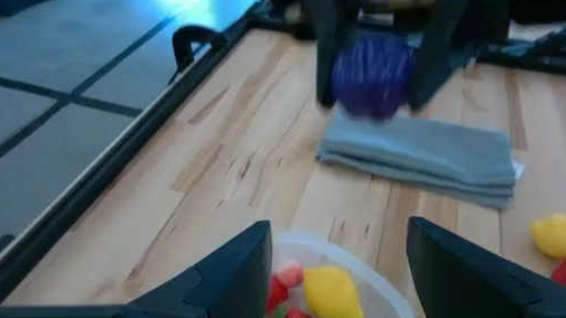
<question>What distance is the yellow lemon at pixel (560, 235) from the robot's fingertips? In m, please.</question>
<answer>about 0.345 meters</answer>
